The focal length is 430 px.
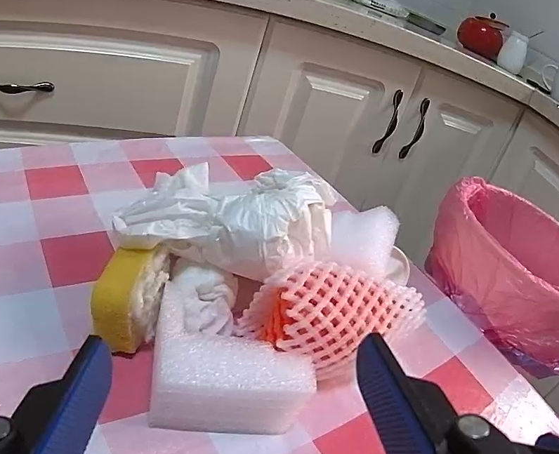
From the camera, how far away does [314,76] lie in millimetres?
681

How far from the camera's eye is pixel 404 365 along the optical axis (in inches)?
12.69

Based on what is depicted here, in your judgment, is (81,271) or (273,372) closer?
(273,372)

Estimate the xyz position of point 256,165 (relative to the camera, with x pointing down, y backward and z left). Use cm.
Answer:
(-7.5, -52.1, 2.7)

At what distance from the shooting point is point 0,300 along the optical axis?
0.248m

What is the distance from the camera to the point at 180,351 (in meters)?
0.210

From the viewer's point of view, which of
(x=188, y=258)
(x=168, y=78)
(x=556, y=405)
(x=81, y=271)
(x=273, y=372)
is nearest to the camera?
(x=273, y=372)

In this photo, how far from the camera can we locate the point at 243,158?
52.1cm

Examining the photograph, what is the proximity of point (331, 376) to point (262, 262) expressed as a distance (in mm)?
86

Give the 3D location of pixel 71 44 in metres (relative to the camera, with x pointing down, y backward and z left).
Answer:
(-0.269, -0.538, 0.295)

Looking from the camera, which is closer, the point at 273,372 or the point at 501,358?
the point at 273,372

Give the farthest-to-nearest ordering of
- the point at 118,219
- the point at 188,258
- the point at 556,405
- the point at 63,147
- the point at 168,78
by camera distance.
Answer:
the point at 556,405, the point at 168,78, the point at 63,147, the point at 188,258, the point at 118,219

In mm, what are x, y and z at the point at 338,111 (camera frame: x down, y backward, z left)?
(-200, -729, -105)

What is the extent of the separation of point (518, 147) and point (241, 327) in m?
0.827

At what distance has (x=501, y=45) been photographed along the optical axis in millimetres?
1018

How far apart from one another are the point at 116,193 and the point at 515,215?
0.512 metres

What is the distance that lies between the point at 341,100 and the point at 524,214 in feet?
1.166

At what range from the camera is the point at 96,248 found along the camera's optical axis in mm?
321

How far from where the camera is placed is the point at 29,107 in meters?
0.572

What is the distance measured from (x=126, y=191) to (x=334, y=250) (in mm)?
214

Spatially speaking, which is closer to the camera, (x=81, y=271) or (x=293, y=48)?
(x=81, y=271)

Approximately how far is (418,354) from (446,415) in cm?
27.5

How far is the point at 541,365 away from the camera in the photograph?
0.379 m
